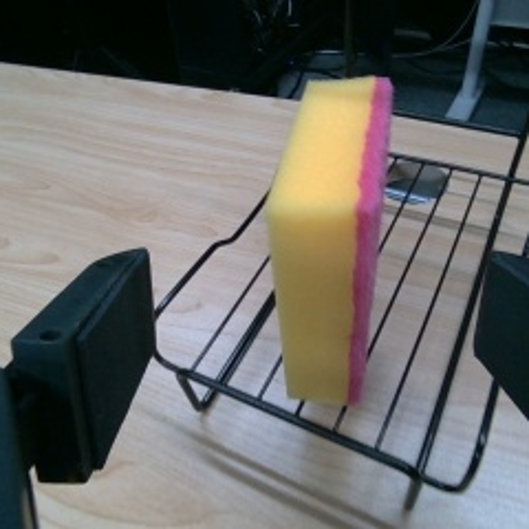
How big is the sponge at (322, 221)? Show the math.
Physical size ≈ 12.1 cm
Edges: (305, 397), (337, 82)
Size in pixels = √((337 − 305)² + (397 − 82)²) = 317 px
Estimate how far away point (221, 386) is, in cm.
20.0
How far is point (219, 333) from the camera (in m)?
0.274
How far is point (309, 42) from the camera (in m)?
1.601
